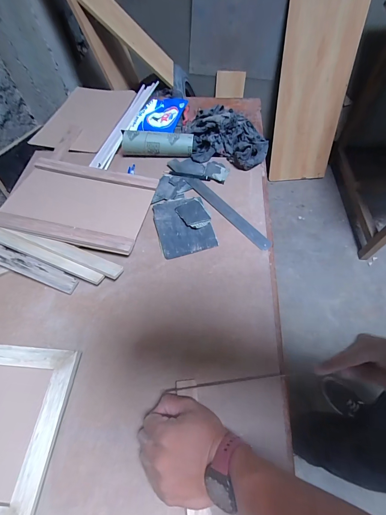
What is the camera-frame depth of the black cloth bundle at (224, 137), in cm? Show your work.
Edge pixels: (182, 132), (258, 132)
Actual span parallel to the image plane ≈ 19.8 cm
Span in pixels = 258 - 182 = 76 px
Focal length ≈ 250 px
Distance from the camera = focal length · actual span / span in pixels = 250 · 19.8 / 76 = 65.1 cm
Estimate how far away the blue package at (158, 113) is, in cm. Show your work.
Edge pixels: (128, 129), (187, 101)
Actual span parallel to the image plane ≈ 18.7 cm
Span in pixels = √((187 - 128)² + (129 - 101)²) = 65 px
Distance from the camera = focal length · actual span / span in pixels = 250 · 18.7 / 65 = 71.9 cm
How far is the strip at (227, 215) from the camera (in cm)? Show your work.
Edge pixels: (187, 177), (269, 249)
Actual span parallel to the image plane ≈ 23.7 cm
Span in pixels = √((269 - 187)² + (249 - 177)²) = 109 px
Distance from the camera = focal length · actual span / span in pixels = 250 · 23.7 / 109 = 54.4 cm
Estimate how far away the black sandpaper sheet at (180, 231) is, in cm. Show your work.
Edge pixels: (176, 199), (191, 254)
Actual span parallel to the image plane ≈ 11.9 cm
Span in pixels = √((191 - 176)² + (254 - 199)²) = 57 px
Distance from the camera = focal length · actual span / span in pixels = 250 · 11.9 / 57 = 52.2 cm
